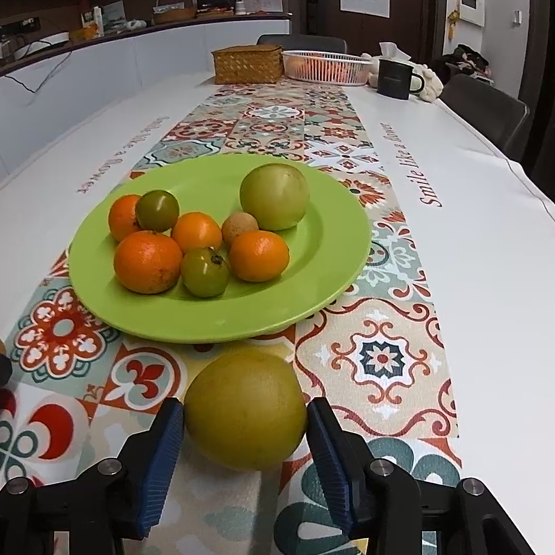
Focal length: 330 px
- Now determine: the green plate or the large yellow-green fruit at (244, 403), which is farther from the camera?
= green plate
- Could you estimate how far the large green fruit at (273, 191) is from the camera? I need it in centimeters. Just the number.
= 20.4
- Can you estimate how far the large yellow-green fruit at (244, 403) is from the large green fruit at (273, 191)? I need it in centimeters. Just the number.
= 14.9
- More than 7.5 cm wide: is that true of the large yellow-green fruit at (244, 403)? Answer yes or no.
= no
